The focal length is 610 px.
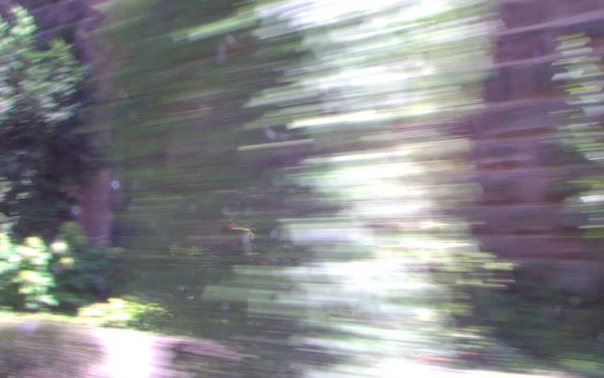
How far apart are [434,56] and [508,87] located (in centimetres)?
600

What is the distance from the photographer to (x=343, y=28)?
6.23ft

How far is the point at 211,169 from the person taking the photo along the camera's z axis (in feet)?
7.21

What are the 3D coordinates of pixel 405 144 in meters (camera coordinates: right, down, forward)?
(0.37, -0.15, 2.14)

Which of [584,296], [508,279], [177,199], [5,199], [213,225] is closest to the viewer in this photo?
[213,225]

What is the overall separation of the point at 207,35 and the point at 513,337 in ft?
17.4

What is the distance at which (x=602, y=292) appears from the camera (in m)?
6.96

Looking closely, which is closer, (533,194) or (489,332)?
(489,332)

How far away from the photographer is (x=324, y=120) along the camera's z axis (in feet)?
5.82

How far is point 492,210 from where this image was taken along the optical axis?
7810mm

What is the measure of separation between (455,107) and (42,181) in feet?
34.7

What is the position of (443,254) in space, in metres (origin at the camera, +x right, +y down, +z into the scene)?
(0.52, 0.23, 2.20)

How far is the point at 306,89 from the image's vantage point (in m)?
2.04

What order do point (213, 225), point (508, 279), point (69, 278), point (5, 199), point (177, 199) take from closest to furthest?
point (213, 225) < point (177, 199) < point (508, 279) < point (69, 278) < point (5, 199)

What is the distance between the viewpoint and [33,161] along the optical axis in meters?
11.1

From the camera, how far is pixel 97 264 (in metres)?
12.0

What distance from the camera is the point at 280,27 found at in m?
1.75

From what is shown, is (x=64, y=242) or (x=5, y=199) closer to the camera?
(x=64, y=242)

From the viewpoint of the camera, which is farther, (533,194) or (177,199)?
(533,194)

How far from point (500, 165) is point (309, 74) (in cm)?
633

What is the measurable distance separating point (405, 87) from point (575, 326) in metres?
5.87

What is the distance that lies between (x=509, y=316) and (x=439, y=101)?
170 inches

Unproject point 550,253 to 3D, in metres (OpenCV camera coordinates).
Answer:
(3.08, 0.76, 7.37)
